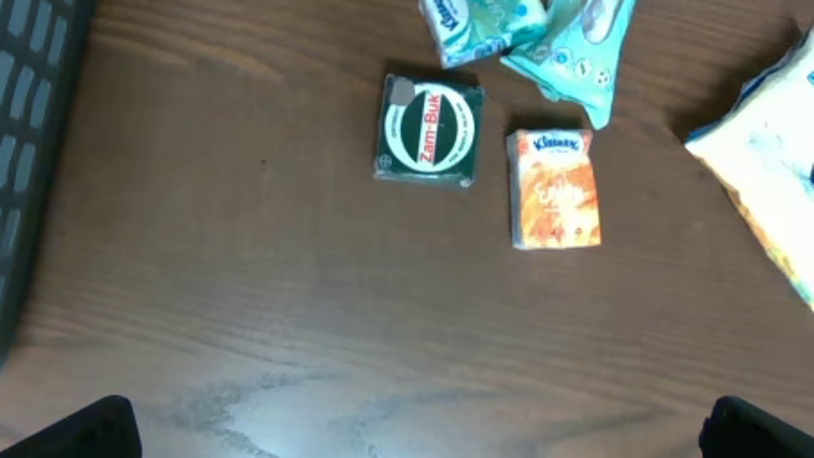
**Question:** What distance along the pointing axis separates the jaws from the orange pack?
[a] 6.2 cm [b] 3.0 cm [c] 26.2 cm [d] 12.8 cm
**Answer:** c

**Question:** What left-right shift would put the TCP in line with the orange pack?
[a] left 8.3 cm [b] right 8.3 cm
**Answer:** b

